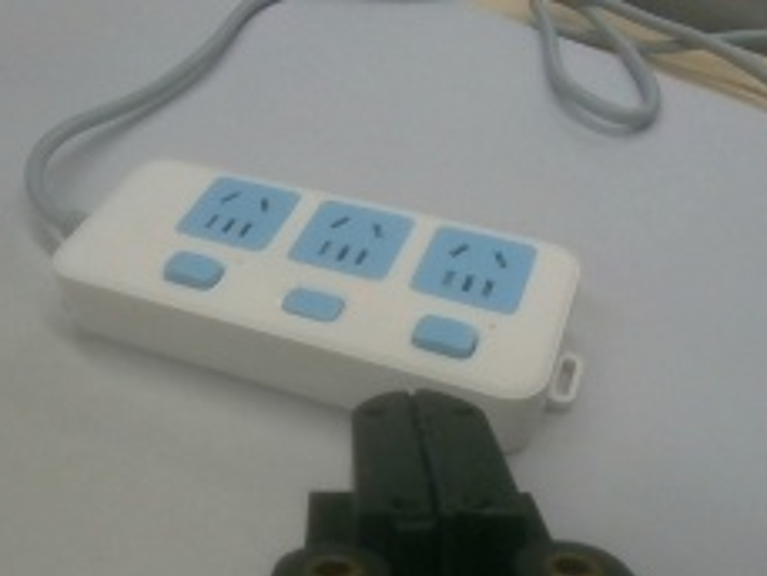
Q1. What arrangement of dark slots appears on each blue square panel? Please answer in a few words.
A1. Two slanted slots above three slots

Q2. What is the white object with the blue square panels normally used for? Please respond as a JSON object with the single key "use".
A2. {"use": "supplying electricity to several plugged-in devices"}

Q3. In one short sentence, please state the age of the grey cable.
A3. The age of the grey cable cannot be determined from the photo.

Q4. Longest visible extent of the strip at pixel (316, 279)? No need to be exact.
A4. ~174 mm

